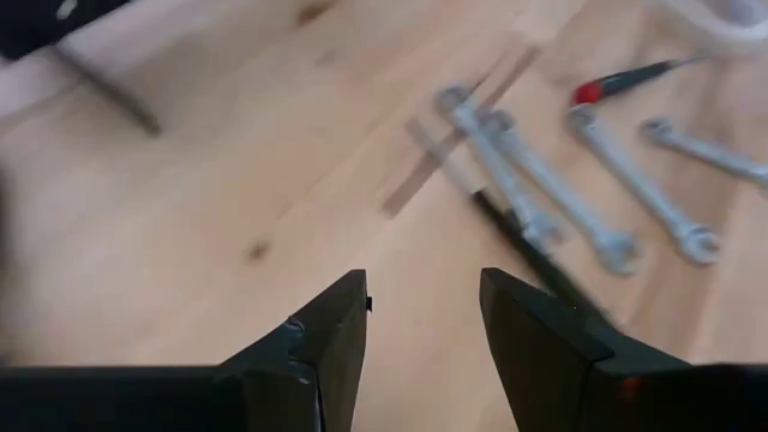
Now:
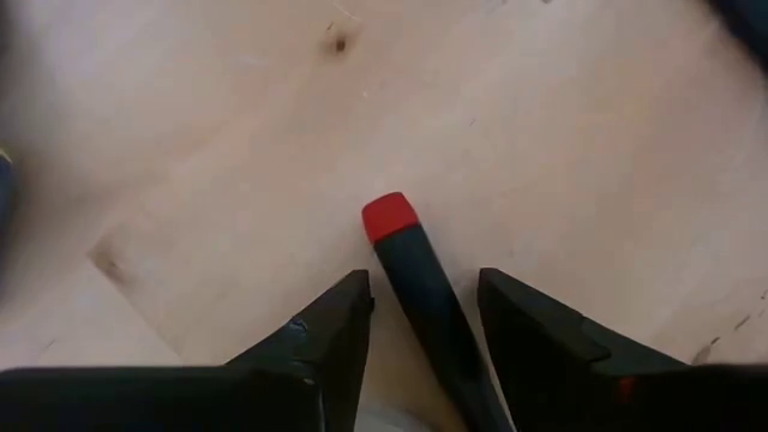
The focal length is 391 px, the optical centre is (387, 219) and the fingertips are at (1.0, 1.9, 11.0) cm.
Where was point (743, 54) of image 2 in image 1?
[503, 247]
